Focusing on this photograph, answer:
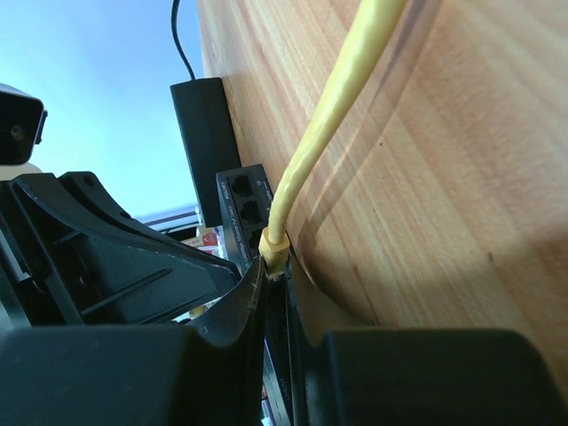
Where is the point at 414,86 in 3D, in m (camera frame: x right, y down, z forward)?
(0.022, -0.021, 0.057)

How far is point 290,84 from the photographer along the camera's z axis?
0.114m

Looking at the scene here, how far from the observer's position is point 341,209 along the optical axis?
0.099 meters

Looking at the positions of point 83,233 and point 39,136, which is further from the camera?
point 39,136

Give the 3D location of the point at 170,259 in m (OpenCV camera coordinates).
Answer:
(-0.057, 0.025, 0.178)

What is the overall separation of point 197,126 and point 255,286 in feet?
0.556

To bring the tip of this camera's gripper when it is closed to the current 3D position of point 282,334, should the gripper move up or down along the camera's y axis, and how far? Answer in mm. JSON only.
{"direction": "down", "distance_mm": 32}

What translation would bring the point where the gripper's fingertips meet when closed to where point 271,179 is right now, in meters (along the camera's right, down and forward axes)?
(-0.003, -0.036, 0.026)

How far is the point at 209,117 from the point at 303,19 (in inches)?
6.46

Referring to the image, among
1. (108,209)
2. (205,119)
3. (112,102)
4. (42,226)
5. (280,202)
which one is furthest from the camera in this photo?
(112,102)

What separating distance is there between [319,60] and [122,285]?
0.154 m

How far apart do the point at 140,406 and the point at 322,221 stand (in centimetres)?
9.3

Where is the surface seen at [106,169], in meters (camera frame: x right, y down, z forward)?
(-0.264, -0.064, 0.518)

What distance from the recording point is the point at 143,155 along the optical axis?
518 millimetres

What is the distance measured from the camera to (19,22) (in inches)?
11.91

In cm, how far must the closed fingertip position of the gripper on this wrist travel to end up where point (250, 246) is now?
1.9

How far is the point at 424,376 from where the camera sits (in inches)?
1.23

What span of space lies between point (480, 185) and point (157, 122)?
0.475 meters

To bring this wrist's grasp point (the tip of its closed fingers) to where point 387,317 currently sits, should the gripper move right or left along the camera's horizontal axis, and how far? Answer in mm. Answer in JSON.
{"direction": "right", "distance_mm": 28}

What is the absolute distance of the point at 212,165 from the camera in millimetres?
246

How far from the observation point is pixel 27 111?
19.2cm

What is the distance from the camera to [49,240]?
0.173 m

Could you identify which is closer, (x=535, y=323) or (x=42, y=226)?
(x=535, y=323)

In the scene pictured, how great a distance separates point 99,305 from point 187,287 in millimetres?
46

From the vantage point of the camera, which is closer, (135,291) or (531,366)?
(531,366)

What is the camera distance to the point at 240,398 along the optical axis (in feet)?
0.198

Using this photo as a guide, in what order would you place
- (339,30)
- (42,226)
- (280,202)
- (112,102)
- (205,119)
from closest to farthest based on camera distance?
1. (339,30)
2. (280,202)
3. (42,226)
4. (205,119)
5. (112,102)
